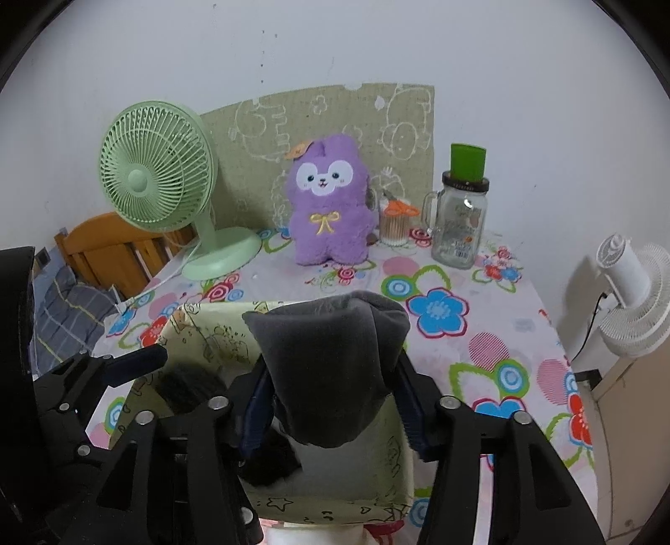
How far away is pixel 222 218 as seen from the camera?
1.815ft

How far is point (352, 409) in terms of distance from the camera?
0.107 meters

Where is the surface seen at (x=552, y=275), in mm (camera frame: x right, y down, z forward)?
(559, -30, 479)

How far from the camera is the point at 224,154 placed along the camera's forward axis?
1.484ft

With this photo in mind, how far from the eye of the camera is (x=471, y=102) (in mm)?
315

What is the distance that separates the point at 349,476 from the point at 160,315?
372mm

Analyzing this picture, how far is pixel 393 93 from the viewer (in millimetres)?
340

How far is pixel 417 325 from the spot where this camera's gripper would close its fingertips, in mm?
195

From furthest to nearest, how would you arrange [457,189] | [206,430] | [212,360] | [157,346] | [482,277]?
[482,277] > [457,189] > [212,360] > [157,346] > [206,430]

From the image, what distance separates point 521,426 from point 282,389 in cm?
9.2

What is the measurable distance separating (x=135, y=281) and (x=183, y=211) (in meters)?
0.624

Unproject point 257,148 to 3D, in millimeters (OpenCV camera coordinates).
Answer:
(-149, -272, 440)

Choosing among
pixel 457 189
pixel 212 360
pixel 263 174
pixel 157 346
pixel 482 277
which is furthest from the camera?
pixel 263 174

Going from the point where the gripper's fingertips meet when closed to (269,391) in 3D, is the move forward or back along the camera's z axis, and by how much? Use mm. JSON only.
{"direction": "back", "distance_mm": 30}

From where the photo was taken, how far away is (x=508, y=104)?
11.58 inches

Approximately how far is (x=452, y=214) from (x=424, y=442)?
1.107ft

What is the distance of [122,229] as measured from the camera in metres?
0.570

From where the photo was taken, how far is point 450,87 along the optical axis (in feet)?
1.014

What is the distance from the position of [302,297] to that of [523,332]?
1.005 feet

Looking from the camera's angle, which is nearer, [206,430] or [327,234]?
[206,430]

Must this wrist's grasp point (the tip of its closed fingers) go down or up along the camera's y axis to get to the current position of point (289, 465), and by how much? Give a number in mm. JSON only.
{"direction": "down", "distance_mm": 108}

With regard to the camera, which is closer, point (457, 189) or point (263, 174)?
point (457, 189)

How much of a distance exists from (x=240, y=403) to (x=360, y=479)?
0.149 meters

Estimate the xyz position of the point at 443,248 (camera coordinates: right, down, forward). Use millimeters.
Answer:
(168, -59, 366)

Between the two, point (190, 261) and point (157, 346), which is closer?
point (157, 346)

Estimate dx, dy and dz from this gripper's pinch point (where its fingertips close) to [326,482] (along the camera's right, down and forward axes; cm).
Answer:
(-0.6, 11.9, 3.3)

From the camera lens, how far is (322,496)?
5.97 inches
